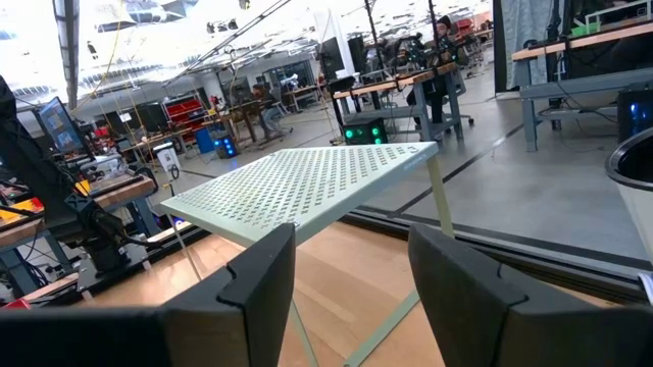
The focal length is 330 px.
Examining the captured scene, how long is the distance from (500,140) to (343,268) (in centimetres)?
338.0

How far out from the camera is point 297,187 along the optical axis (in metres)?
0.352

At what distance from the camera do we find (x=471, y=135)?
12.129 feet

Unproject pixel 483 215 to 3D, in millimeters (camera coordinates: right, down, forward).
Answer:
(1012, 216, 2111)

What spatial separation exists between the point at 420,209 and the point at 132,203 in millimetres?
1819

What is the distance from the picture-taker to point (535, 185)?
2.281 metres

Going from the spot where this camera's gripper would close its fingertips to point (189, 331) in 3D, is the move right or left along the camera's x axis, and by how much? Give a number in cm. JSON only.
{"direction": "left", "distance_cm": 2.6}

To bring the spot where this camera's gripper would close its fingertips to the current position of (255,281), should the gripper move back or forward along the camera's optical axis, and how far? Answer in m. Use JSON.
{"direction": "back", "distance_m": 0.043}

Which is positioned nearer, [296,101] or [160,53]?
[160,53]

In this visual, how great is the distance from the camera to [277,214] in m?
0.296

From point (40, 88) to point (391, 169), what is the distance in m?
4.751

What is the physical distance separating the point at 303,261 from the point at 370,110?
10.588 feet

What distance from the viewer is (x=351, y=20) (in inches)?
170.24

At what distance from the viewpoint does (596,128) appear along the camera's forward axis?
2895 mm

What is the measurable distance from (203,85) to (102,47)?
3.949ft

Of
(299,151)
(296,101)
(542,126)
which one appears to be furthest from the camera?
(296,101)

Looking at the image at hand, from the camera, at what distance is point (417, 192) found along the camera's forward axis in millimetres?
2645

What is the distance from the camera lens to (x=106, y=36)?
12.900 ft

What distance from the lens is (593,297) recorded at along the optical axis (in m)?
0.301

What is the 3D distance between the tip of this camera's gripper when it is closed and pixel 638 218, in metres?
0.148

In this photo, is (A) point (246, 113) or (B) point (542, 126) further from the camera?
(A) point (246, 113)

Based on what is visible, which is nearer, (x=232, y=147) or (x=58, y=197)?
(x=58, y=197)

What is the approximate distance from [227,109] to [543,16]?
454.0 cm

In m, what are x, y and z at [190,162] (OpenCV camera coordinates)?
(-1.992, -0.286, 4.879)

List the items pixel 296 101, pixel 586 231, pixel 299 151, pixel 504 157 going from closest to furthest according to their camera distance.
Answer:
pixel 299 151
pixel 586 231
pixel 504 157
pixel 296 101

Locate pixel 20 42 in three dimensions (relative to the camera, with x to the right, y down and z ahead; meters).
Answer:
(-3.179, -1.459, 3.438)

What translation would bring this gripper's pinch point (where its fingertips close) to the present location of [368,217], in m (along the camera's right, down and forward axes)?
(0.063, 0.042, 0.451)
